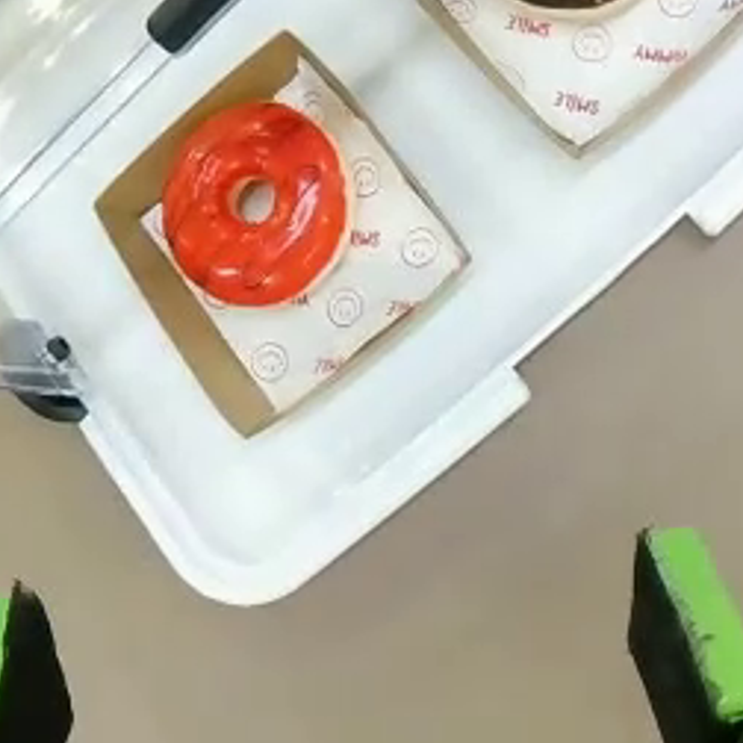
Edge to edge, the red-glazed donut spans 8.7 centimeters.
From the look of it, the red-glazed donut is 48.4 centimeters from the camera.
